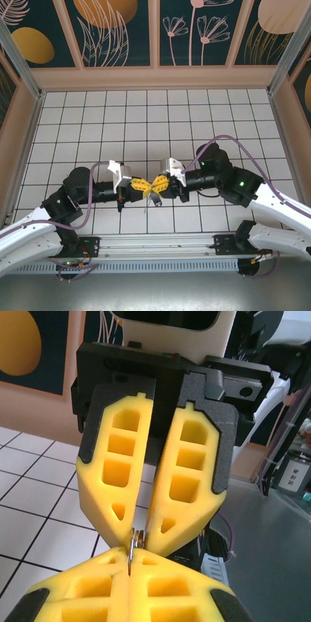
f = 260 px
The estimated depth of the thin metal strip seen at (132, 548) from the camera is 8.7 centimetres.
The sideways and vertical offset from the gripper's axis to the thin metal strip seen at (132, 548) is 0.2 centimetres to the right and 0.9 centimetres up.
